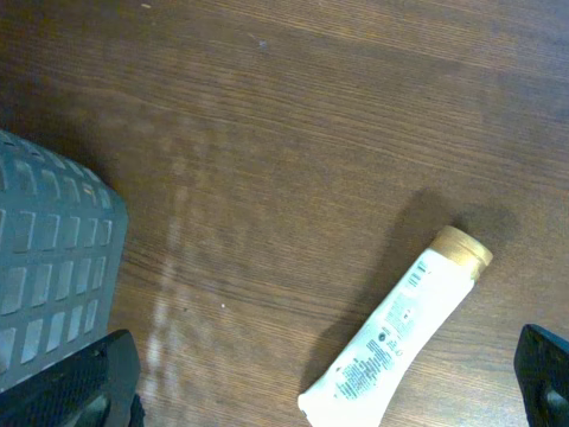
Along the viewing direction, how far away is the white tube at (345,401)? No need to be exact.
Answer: 31cm.
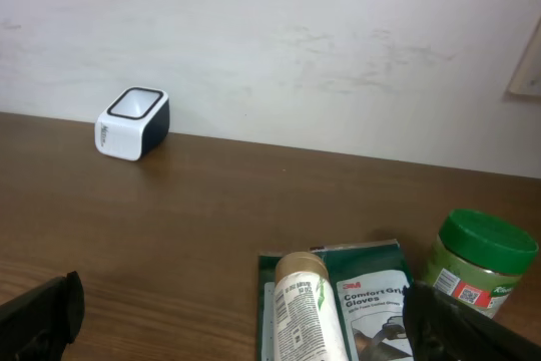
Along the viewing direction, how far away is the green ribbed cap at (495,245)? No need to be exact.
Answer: 25cm.
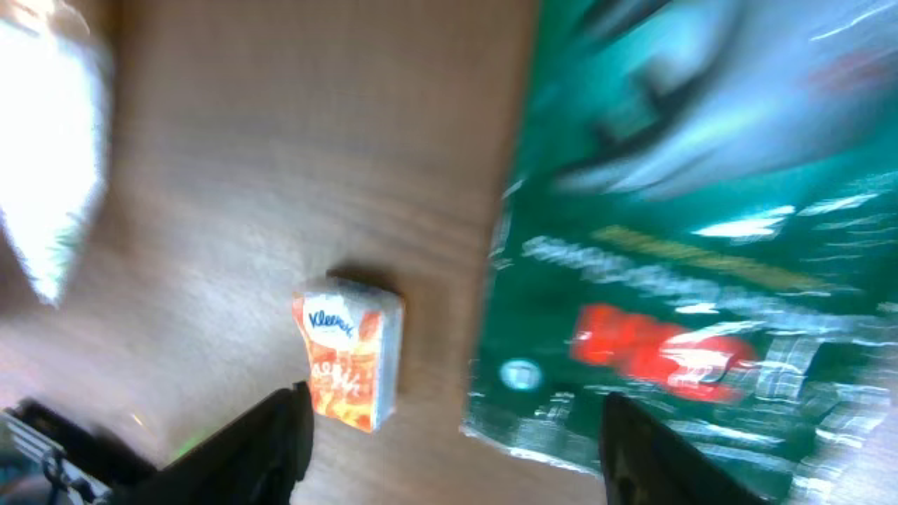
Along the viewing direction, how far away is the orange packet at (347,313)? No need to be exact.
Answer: 23cm.
